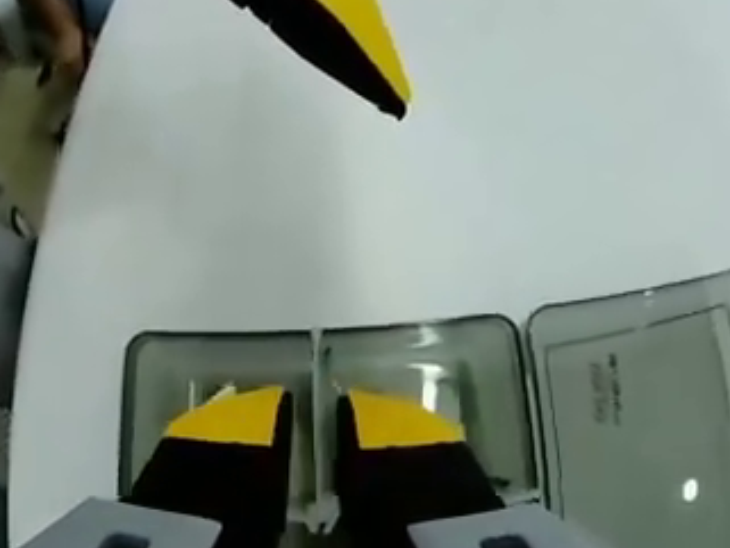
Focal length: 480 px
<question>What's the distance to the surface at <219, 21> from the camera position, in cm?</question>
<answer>about 24.5 centimetres</answer>
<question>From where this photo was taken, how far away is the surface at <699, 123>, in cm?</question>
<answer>about 21.9 centimetres</answer>
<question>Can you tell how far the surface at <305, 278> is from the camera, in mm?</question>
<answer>about 188 millimetres</answer>
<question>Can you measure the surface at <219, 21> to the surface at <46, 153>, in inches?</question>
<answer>about 47.6 inches</answer>
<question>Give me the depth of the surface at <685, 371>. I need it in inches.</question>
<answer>about 5.8 inches</answer>
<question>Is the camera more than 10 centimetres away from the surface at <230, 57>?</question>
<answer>yep</answer>
